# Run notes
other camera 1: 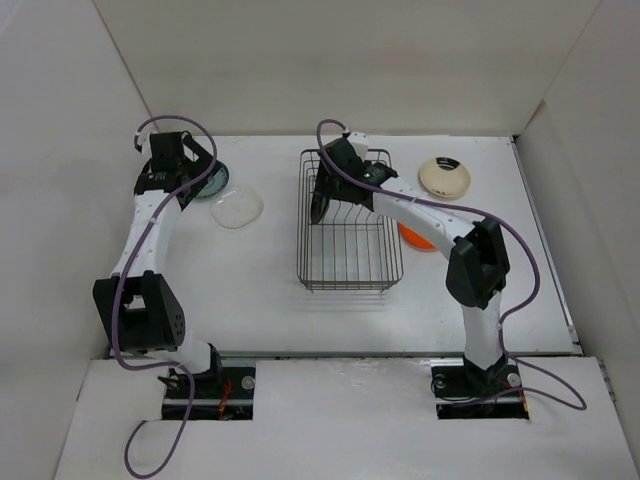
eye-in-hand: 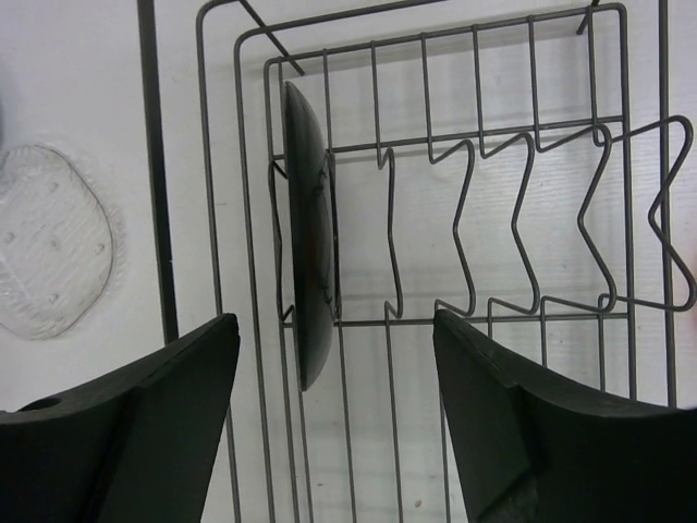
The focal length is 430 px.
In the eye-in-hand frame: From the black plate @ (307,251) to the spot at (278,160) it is 156 mm.
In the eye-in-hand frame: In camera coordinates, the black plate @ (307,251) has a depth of 163 mm.
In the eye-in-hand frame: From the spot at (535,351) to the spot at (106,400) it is 254 mm.
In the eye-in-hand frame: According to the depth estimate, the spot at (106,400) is 75 mm from the camera.
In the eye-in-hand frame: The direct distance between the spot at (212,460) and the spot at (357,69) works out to 251 mm.
